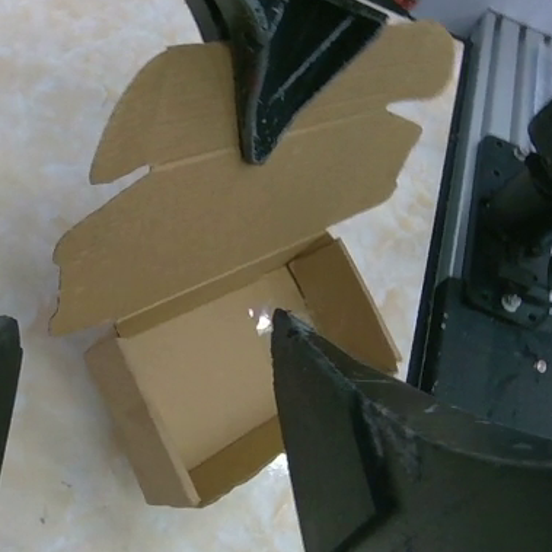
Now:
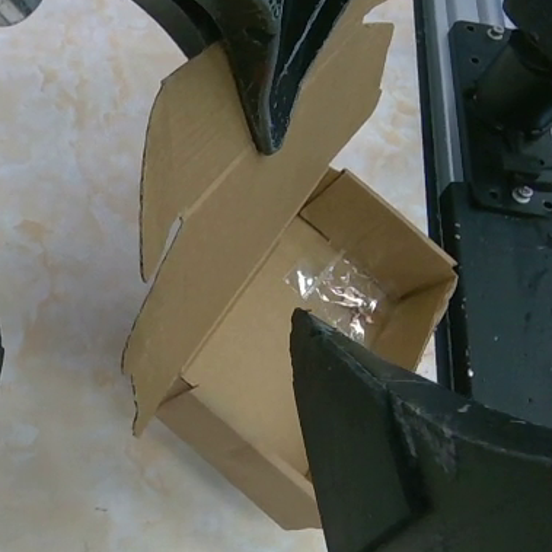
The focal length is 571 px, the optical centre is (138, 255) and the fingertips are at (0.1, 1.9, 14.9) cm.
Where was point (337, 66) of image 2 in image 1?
[350, 134]
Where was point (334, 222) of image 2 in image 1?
[313, 283]
